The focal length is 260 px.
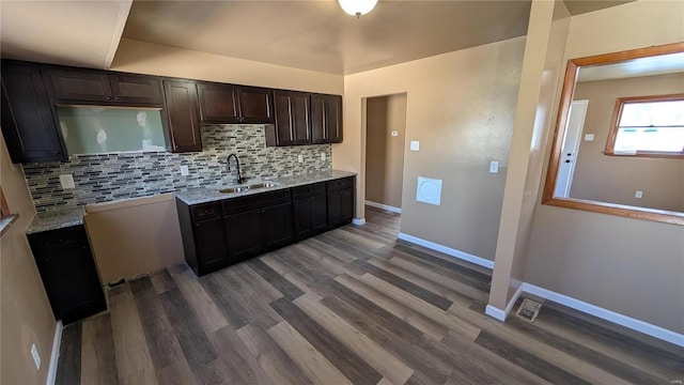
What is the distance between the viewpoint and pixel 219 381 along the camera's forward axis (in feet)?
5.44

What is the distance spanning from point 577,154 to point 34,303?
181 inches

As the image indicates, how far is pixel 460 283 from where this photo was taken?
8.81 feet

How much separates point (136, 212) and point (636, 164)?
497 centimetres

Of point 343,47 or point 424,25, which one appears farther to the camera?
point 343,47

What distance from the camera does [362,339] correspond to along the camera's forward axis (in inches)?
78.0

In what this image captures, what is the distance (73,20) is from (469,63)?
3164 mm

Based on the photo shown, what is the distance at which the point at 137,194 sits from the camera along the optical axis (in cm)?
270

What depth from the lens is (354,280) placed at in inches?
108

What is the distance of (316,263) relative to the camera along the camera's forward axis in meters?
3.08

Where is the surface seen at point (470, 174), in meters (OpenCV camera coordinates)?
(1.49, -0.20, 2.96)

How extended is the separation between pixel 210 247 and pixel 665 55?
164 inches

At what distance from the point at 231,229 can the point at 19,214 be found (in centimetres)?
153

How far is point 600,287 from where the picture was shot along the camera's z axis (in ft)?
7.20

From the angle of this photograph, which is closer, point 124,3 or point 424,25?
point 124,3

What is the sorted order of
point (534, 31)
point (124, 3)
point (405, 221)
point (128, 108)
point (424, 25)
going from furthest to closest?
1. point (405, 221)
2. point (128, 108)
3. point (424, 25)
4. point (534, 31)
5. point (124, 3)

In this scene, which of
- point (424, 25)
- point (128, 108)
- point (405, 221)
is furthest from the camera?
point (405, 221)

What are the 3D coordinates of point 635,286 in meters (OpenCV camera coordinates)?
(2.34, 0.75, 2.04)

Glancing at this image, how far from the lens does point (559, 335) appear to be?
2.02 meters

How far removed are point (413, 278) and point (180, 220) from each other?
2.70 m

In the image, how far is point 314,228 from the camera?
3.80 metres

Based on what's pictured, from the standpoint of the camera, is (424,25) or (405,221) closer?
(424,25)

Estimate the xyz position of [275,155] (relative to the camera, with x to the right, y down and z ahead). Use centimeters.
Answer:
(-98, -54, 375)
